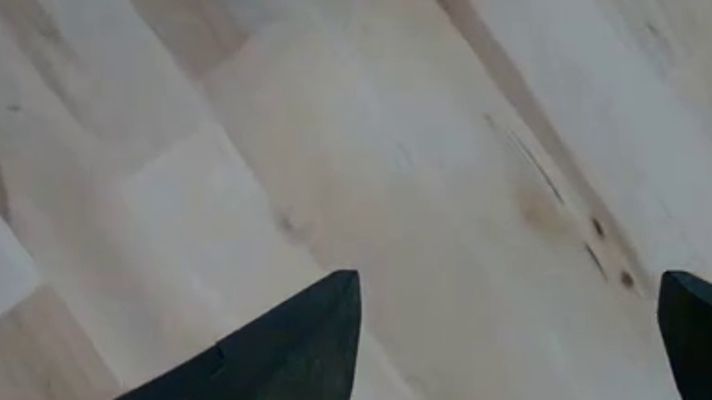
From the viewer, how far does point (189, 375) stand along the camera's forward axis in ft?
0.232

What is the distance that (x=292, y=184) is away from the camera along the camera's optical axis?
22.1 cm

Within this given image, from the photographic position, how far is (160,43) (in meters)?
0.230

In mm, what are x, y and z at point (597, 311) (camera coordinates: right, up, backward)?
(85, -39, -199)

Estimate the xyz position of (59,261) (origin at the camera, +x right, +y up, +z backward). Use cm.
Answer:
(-10.7, -2.3, -24.0)

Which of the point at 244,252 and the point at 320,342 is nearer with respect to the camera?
the point at 320,342

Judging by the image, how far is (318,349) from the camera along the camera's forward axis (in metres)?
0.084

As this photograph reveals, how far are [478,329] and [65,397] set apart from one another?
15.5 cm

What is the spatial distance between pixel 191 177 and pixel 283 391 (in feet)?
0.543

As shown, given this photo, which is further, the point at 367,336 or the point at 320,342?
the point at 367,336

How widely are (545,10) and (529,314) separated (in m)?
0.108

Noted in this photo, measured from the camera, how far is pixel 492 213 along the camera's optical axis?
0.677ft

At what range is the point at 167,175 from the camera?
23.1 cm

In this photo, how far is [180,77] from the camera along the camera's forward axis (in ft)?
0.751

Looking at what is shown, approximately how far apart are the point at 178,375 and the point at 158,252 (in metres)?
0.169

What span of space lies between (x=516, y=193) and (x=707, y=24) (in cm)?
9.0

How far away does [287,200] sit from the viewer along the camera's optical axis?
0.222m

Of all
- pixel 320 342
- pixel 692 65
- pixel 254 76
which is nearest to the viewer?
pixel 320 342

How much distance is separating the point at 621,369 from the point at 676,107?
0.312ft

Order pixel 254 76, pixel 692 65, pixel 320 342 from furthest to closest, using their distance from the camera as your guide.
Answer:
1. pixel 254 76
2. pixel 692 65
3. pixel 320 342

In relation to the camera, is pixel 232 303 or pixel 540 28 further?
pixel 232 303

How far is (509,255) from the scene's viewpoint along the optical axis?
0.674 ft

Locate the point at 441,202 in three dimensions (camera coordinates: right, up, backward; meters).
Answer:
(0.031, -0.001, -0.210)
